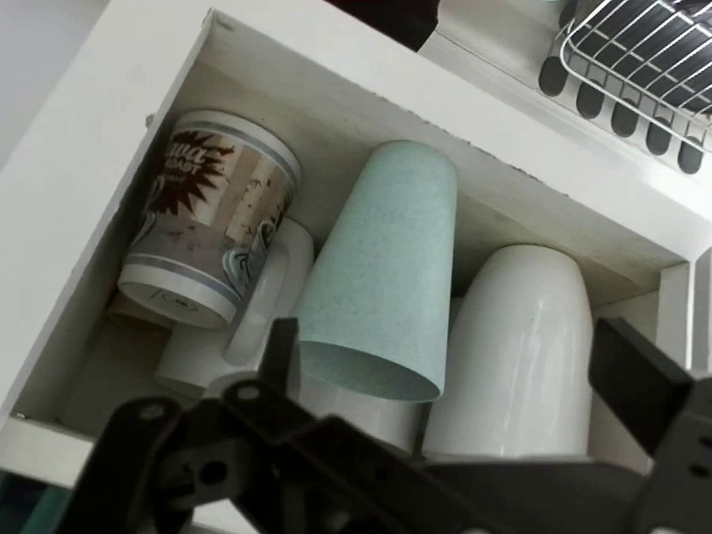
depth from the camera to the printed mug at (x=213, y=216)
Approximately 30.7 centimeters.
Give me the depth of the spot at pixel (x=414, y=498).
Approximately 7.6 centimeters.
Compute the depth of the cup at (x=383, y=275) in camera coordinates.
Approximately 25.7 centimeters.
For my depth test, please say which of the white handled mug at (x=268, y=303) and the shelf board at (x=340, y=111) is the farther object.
The white handled mug.
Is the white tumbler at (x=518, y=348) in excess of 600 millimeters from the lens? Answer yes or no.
No.
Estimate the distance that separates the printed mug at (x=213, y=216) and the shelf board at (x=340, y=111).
Approximately 9.2 centimeters.
